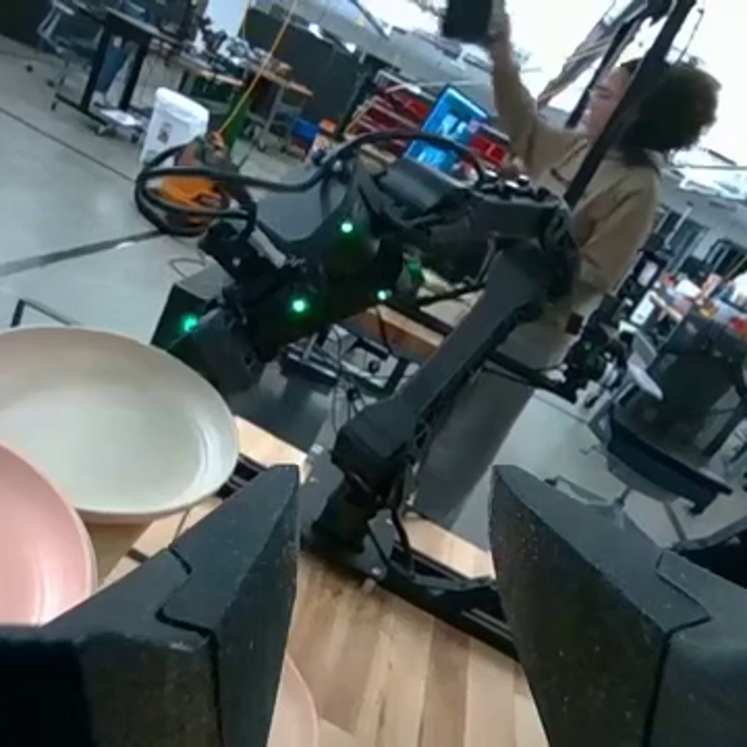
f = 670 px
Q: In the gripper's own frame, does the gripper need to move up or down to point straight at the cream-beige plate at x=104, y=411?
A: Down
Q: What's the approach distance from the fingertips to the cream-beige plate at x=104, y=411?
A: 37.5 centimetres
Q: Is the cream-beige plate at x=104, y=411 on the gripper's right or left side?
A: Left
